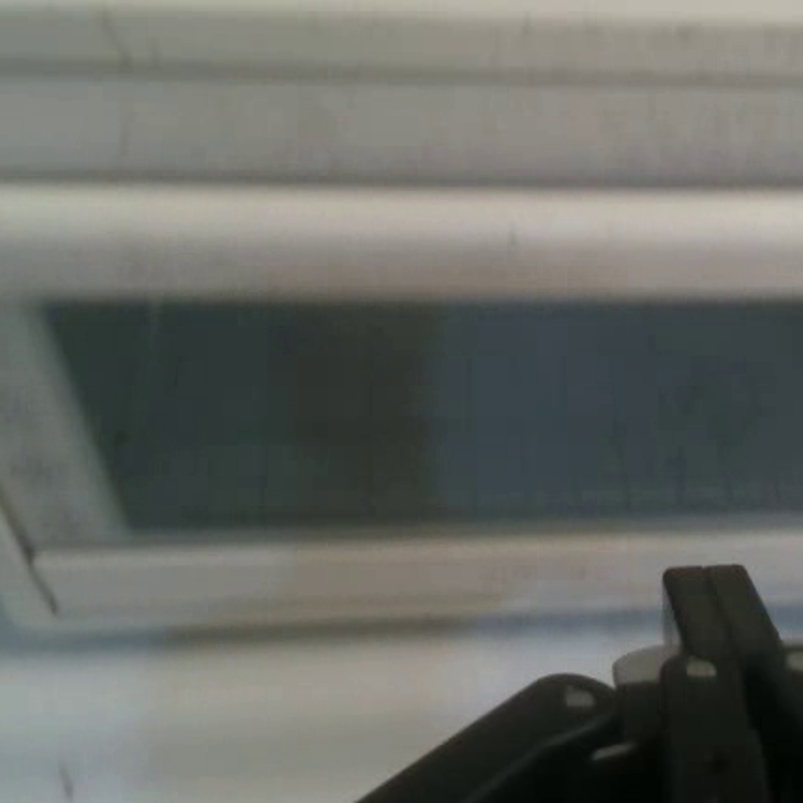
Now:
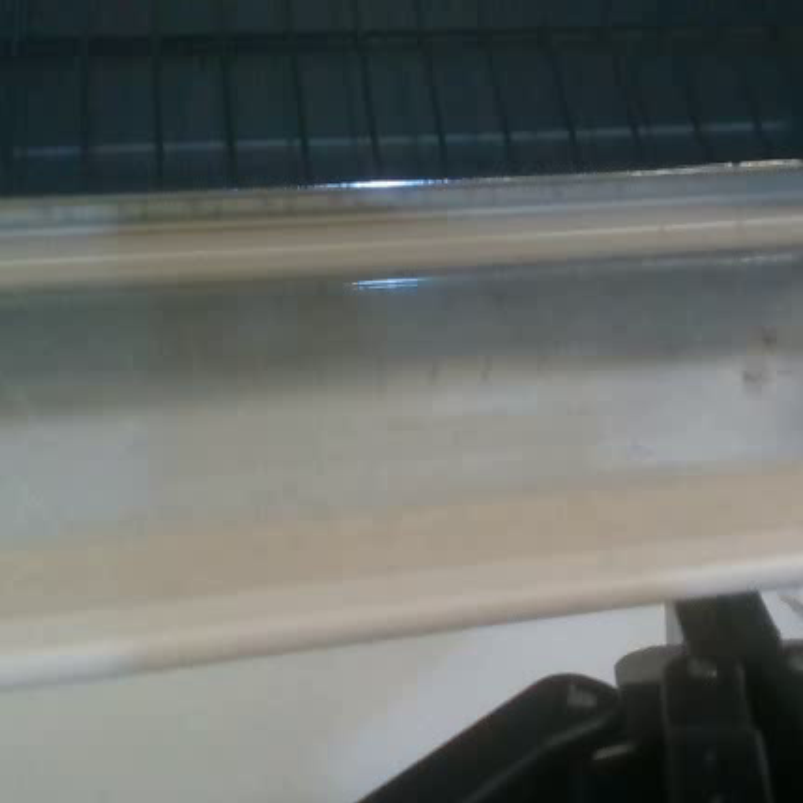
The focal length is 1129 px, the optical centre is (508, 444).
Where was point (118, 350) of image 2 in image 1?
[269, 676]
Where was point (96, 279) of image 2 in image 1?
[257, 619]
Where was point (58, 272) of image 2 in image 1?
[231, 614]
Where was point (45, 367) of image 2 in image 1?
[214, 689]
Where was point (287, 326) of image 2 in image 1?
[398, 659]
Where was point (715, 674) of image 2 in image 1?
on the gripper
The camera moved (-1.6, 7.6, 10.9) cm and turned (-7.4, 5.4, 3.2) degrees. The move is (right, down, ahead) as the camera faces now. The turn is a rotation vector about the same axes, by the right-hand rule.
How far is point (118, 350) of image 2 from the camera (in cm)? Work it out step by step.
Same point in image 1: (269, 676)
Lens distortion: small
Without the rotation = (269, 676) rotated by (7.4, -5.4, -3.2) degrees = (170, 547)
Parallax in y = 547 - 350 = 197 px
Pixels from centre = 547 - 444 = 103 px
Depth = (focal length * move down - pixels from centre * move ahead) / parallax = (1129 * 7.6 - 103 * 10.9) / 197 = (8580.4 - 1122.7) / 197 = 7457.7 / 197 = 37.9 cm
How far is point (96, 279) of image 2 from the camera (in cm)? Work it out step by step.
Same point in image 1: (257, 619)
Lens distortion: small
Without the rotation = (257, 619) rotated by (7.4, -5.4, -3.2) degrees = (153, 491)
Parallax in y = 491 - 279 = 212 px
Pixels from centre = 491 - 444 = 47 px
Depth = (focal length * move down - pixels from centre * move ahead) / parallax = (1129 * 7.6 - 47 * 10.9) / 212 = (8580.4 - 512.3) / 212 = 8068.1 / 212 = 38.1 cm
